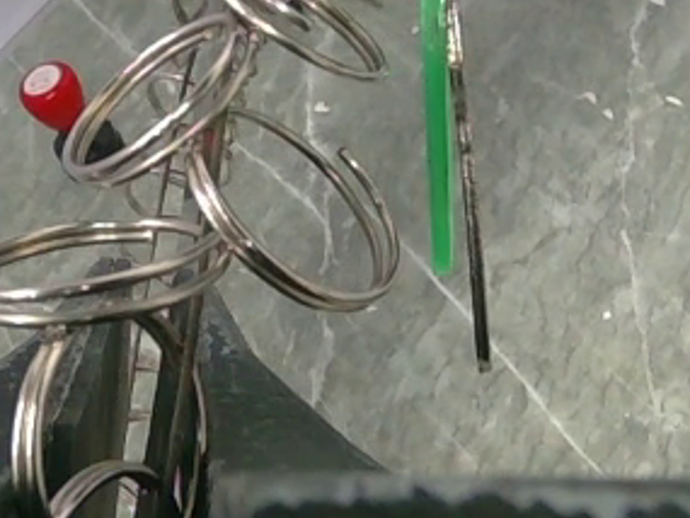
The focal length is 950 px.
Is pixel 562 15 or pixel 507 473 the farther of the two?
pixel 562 15

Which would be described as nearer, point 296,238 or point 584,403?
point 584,403

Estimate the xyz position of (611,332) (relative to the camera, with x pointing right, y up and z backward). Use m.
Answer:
(0.116, -0.032, -0.448)

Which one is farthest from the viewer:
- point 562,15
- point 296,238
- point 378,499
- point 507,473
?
point 562,15

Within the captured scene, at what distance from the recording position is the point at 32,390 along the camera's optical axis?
93 millimetres

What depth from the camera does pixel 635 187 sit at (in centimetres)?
48.6

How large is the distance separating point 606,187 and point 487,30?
13.2 centimetres

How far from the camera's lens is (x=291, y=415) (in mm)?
93

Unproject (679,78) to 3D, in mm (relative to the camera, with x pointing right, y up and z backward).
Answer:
(171, 95, -516)

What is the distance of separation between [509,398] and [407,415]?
45 millimetres

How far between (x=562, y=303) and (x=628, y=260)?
0.122 feet

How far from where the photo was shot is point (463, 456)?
1.416ft

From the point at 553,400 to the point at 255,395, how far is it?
35.7 centimetres

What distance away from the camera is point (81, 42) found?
65.0 centimetres

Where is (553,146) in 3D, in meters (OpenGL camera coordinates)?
(0.106, 0.059, -0.510)

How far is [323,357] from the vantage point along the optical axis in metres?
0.472

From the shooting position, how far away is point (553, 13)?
56.1cm

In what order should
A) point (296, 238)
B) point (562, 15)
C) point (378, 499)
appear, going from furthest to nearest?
point (562, 15), point (296, 238), point (378, 499)

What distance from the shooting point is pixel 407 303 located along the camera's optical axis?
1.568 ft

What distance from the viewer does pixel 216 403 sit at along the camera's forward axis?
0.309 ft

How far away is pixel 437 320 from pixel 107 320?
36.1cm

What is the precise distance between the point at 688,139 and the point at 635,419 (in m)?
0.152

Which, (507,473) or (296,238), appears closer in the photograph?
(507,473)
